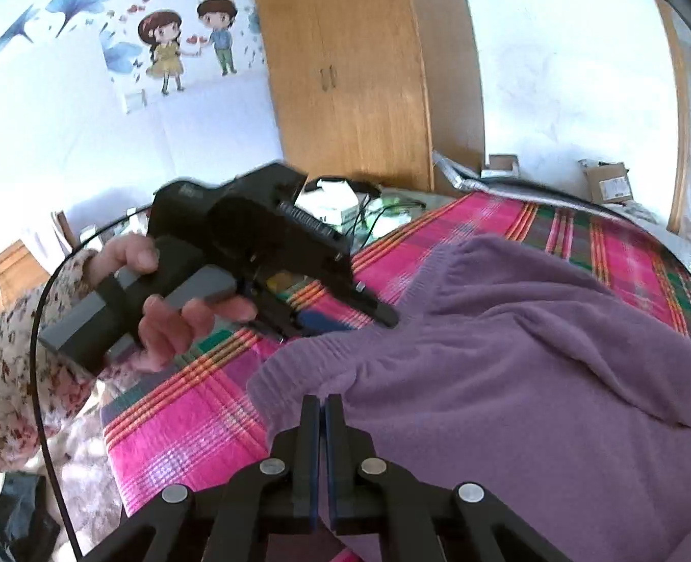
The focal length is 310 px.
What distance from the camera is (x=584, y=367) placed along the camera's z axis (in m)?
0.185

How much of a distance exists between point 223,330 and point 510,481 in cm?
28.4

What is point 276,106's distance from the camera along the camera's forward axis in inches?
53.22

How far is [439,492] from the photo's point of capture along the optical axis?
0.064 meters

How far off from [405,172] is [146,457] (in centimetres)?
111.6

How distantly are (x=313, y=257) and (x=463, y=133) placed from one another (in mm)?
1225

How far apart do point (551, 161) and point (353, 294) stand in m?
1.413

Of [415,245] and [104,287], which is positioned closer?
[104,287]

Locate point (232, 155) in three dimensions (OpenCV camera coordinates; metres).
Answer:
(-0.515, -0.603, 1.325)

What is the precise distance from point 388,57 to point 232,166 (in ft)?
2.806

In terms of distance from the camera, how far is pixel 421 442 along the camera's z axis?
0.156 metres

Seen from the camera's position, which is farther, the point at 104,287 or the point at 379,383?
the point at 379,383

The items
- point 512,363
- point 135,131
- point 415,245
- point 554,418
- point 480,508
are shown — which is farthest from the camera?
point 135,131

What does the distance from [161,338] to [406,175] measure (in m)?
1.080

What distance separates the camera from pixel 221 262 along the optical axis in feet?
0.597

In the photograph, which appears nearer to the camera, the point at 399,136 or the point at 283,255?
the point at 283,255

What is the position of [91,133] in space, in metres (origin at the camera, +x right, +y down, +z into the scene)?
(-0.969, -0.630, 0.825)

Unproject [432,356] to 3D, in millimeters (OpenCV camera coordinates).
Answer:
(59, 49, 200)

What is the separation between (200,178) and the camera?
4.092 feet

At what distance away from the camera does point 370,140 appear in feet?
3.639

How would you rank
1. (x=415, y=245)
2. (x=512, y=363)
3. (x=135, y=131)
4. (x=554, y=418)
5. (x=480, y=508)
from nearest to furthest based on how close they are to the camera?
(x=480, y=508) → (x=554, y=418) → (x=512, y=363) → (x=415, y=245) → (x=135, y=131)

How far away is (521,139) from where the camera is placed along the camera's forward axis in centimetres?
117.2

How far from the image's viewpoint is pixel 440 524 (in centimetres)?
5.7
